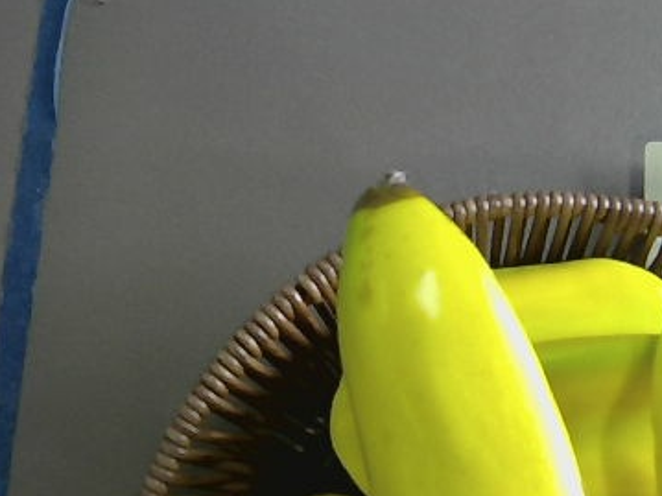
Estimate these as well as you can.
Input: I'm checking: the spot at pixel (52, 76) further than 0.18 m from the camera?
Options: No | Yes
Output: Yes
Input: I want to know how far the spot at pixel (506, 74) is from the camera.
Options: 0.60 m | 0.28 m
Output: 0.28 m
Input: Depth estimate for the spot at pixel (371, 454), please.
Options: 0.17 m | 0.76 m | 0.35 m
Output: 0.17 m
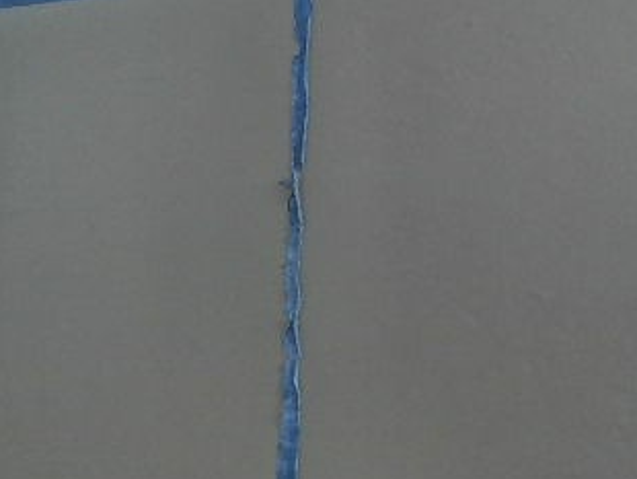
Input: I'm checking: the spot at pixel (210, 190) further than 0.3 m from the camera?
Options: Yes | No
Output: Yes
Input: I want to know how far the spot at pixel (444, 220) is from the camera.
Options: 0.83 m | 0.40 m
Output: 0.40 m
Input: Depth estimate for the spot at pixel (414, 165), please.
Options: 0.21 m | 0.06 m | 0.41 m | 0.11 m
Output: 0.41 m
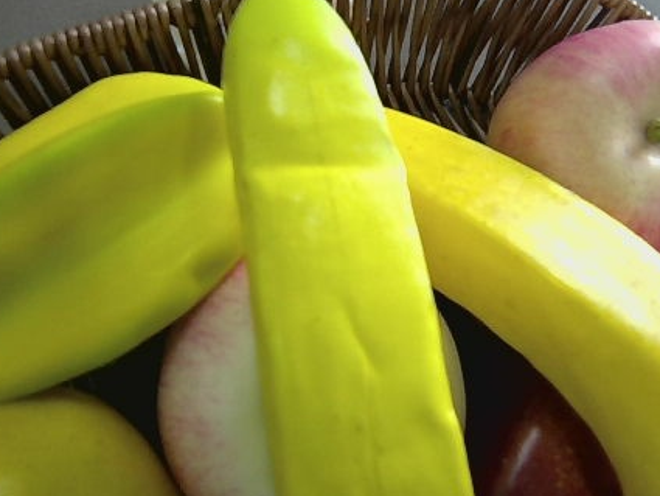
Input: I'm checking: the spot at pixel (562, 182) further than 0.26 m from the camera?
Options: Yes | No
Output: No
Input: I want to know how far the spot at pixel (176, 125) is from the camera.
Options: 0.05 m | 0.09 m | 0.17 m
Output: 0.17 m
Input: Depth estimate for the spot at pixel (415, 363), please.
Options: 0.50 m | 0.13 m | 0.32 m | 0.20 m
Output: 0.13 m
